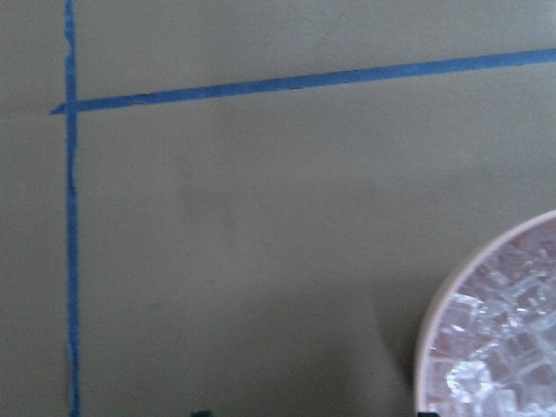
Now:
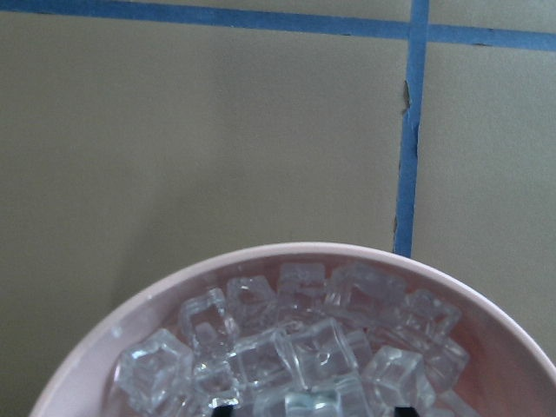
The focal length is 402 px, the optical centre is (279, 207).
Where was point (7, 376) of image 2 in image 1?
[306, 350]
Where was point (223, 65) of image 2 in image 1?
[430, 101]
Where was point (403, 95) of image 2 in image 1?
out of view
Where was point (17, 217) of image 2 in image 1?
[297, 233]
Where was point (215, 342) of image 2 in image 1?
[493, 292]
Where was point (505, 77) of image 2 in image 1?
out of view
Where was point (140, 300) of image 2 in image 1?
[491, 252]
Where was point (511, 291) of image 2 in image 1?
out of view
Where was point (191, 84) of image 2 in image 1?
[408, 119]
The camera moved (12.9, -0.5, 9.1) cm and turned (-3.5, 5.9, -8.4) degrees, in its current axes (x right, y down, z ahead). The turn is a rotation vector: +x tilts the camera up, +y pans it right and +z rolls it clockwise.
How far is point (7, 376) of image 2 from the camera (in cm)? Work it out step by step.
In image 1: (306, 350)
Lens distortion: small
With the camera's turn undone = (306, 350) rotated by (3.5, -5.9, 8.4) degrees = (246, 322)
Parallax in x = 246 - 7 = 239 px
Pixels from centre = 246 - 279 = -33 px
Depth = (focal length * move right - pixels from centre * move ahead) / parallax = (402 * 12.9 - (-33) * 9.1) / 239 = (5185.8 - (-300.3)) / 239 = 5486.1 / 239 = 23.0 cm
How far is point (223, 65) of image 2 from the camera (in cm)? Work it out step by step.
In image 1: (430, 101)
Lens distortion: small
With the camera's turn undone = (430, 101) rotated by (3.5, -5.9, 8.4) degrees = (402, 98)
Parallax in x = 402 - 223 = 179 px
Pixels from centre = 402 - 279 = 123 px
Depth = (focal length * move right - pixels from centre * move ahead) / parallax = (402 * 12.9 - 123 * 9.1) / 179 = (5185.8 - 1119.3) / 179 = 4066.5 / 179 = 22.7 cm
